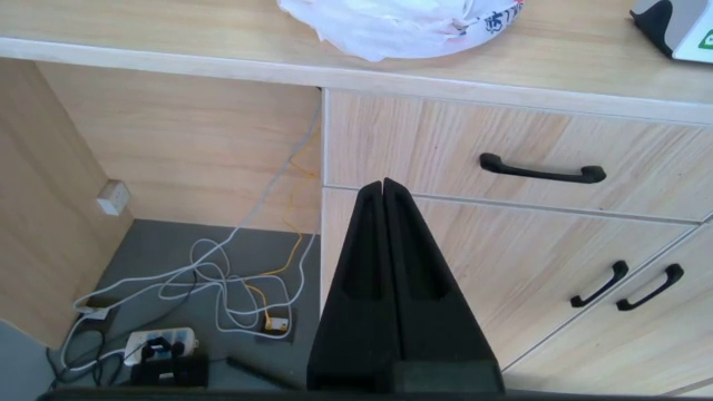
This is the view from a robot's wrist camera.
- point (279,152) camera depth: 994 millimeters.
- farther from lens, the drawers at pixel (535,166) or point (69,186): Point (69,186).
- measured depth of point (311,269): 1214 millimeters.
